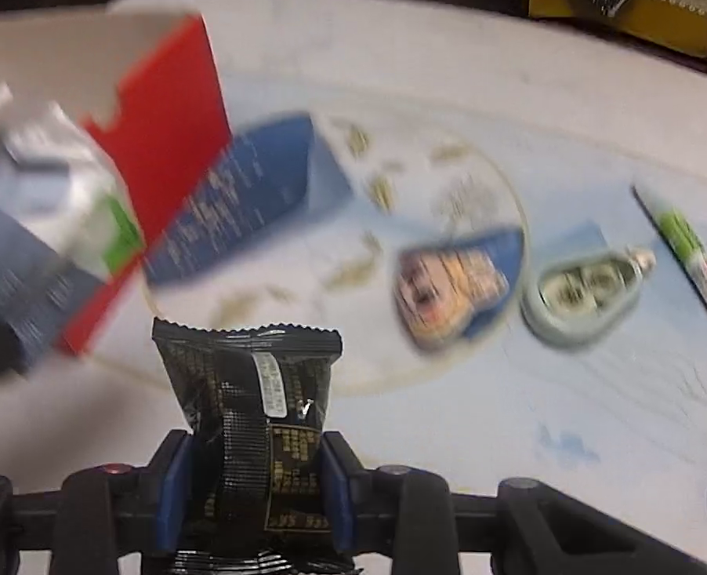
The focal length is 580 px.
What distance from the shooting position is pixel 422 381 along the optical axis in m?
0.297

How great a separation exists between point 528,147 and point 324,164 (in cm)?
15.2

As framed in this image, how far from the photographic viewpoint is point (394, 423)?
28.3 centimetres

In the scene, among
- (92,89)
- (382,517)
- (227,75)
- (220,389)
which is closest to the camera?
(382,517)

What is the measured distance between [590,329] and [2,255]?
0.913ft

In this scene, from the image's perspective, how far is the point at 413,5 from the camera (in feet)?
1.863

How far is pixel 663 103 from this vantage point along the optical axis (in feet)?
1.499

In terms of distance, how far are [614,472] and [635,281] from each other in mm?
114

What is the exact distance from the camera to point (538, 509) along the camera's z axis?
3.36 inches

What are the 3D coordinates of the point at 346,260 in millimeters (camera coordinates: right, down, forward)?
(-4, -16, 349)

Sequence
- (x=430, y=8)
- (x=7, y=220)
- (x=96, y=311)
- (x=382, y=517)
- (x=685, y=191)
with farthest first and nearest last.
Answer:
(x=430, y=8) → (x=685, y=191) → (x=96, y=311) → (x=7, y=220) → (x=382, y=517)

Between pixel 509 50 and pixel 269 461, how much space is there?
483 millimetres

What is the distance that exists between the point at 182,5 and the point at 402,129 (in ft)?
1.174

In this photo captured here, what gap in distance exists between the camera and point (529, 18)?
1781 mm

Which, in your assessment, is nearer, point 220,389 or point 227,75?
point 220,389

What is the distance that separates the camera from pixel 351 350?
310 mm

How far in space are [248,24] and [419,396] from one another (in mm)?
440

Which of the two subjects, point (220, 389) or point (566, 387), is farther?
point (566, 387)

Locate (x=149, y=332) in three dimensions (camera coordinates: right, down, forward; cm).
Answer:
(-11.6, 2.6, 31.9)

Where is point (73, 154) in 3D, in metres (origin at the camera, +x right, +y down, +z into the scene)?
(-0.090, -0.044, 0.171)

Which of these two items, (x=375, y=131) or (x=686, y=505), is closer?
(x=686, y=505)

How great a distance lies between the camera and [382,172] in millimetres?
398

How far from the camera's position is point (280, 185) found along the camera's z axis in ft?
1.289
